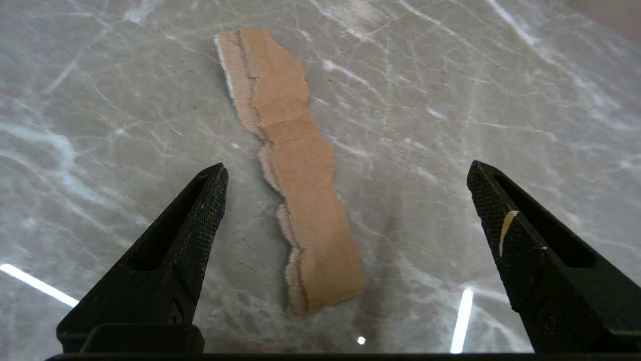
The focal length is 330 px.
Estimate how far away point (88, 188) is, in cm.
11.2
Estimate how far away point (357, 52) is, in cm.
17.3
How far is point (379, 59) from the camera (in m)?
0.175
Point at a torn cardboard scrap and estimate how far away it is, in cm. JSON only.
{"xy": [295, 170], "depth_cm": 13.1}
